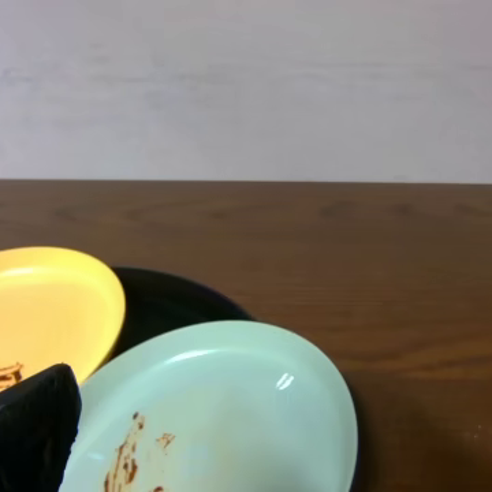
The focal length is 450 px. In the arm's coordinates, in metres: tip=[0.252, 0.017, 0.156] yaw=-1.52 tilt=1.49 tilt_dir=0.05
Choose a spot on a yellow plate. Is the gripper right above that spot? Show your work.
Yellow plate: at (17, 312)
Spot straight below the gripper: below the image
Error right in the image ≈ -0.215 m
Error up in the image ≈ 0.199 m
Image right, in the arm's axes = (cos(yaw), sin(yaw)) = (cos(-1.52), sin(-1.52)) = (0.051, -0.999)
Image up, in the arm's axes = (-sin(yaw), cos(yaw)) = (0.999, 0.051)
Move = error right * image right + error up * image up = -0.215 * (0.051, -0.999) + 0.199 * (0.999, 0.051) = (0.188, 0.225) m
New position = tip + move = (0.252, 0.017) + (0.188, 0.225) = (0.440, 0.242) m
Length of the move = sqrt(0.188^2 + 0.225^2) = 0.293 m
Lined up (within 0.02 m)? 0.293 >= 0.02, so no
